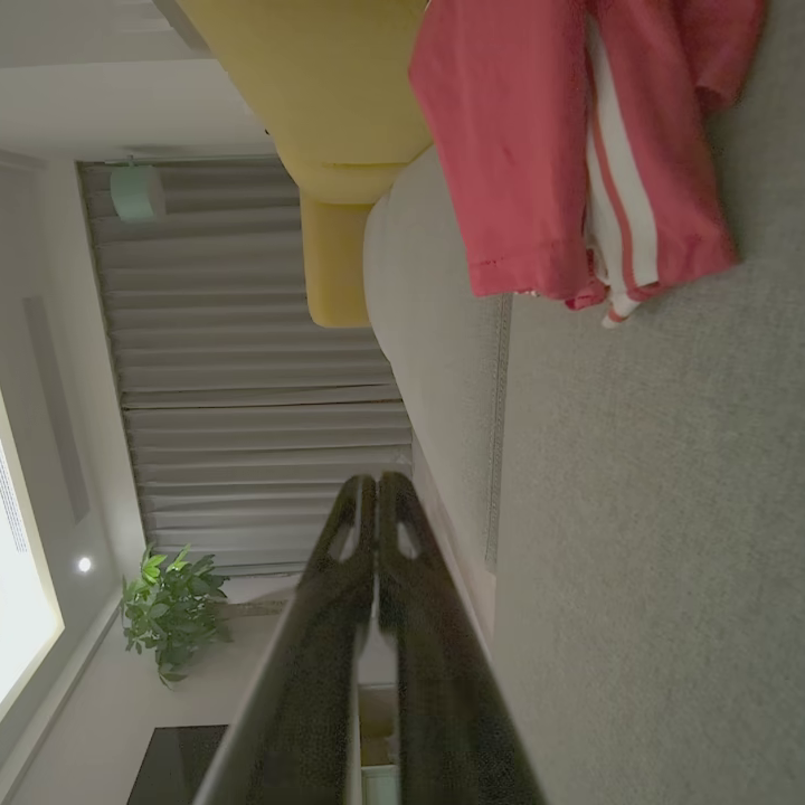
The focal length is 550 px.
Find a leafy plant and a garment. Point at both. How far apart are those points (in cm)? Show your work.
Leafy plant: at (174, 596), depth: about 339.2 cm
Garment: at (567, 87), depth: about 16.7 cm
Difference across the image: about 164.7 cm
Depth difference = 339.2 - 16.7 = 322.5 cm
Straight-line distance = sqrt(difference across the image^2 + depth difference^2) = sqrt(164.7^2 + 322.5^2) = 362.1 cm
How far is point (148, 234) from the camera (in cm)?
342.4
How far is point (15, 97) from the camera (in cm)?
179.1
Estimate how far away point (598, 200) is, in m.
0.173
